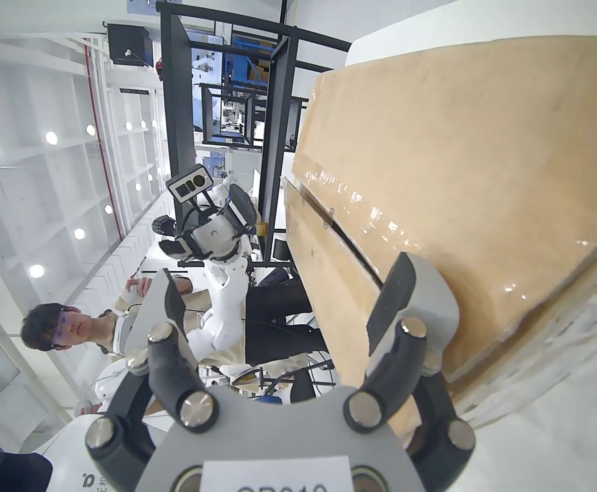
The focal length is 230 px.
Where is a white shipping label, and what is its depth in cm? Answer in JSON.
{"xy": [309, 474], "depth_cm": 4.6}
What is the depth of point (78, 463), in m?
0.34
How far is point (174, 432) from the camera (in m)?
0.05
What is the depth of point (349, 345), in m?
0.18
